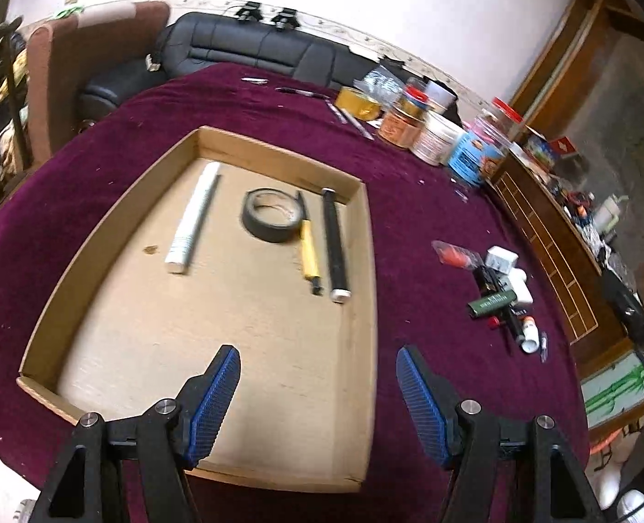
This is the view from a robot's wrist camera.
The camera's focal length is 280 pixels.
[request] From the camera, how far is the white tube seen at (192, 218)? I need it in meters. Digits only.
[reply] 0.217
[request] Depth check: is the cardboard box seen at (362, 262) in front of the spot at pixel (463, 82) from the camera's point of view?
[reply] Yes.
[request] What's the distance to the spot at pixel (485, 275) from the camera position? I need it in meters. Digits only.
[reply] 0.348
